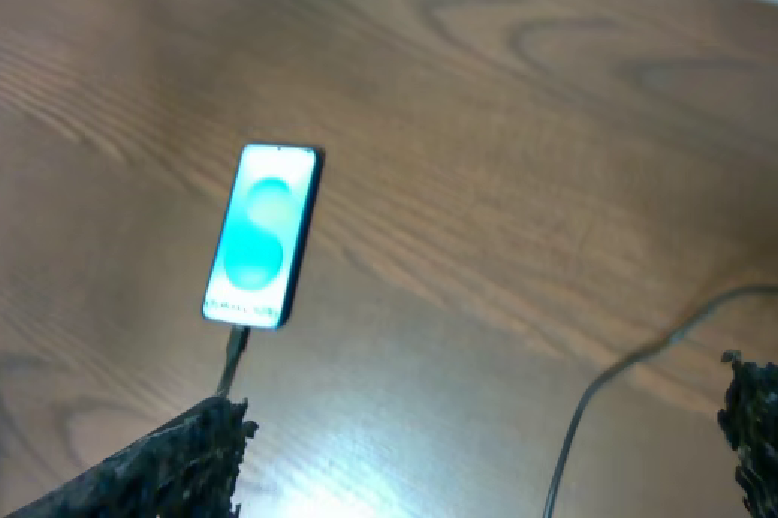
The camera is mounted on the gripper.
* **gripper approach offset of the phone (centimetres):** 29
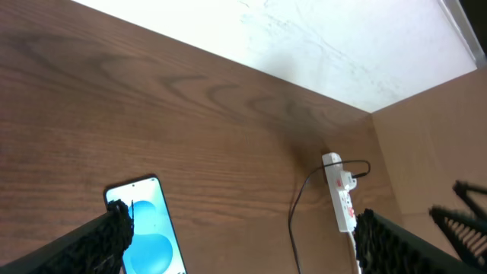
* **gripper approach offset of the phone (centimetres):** 15
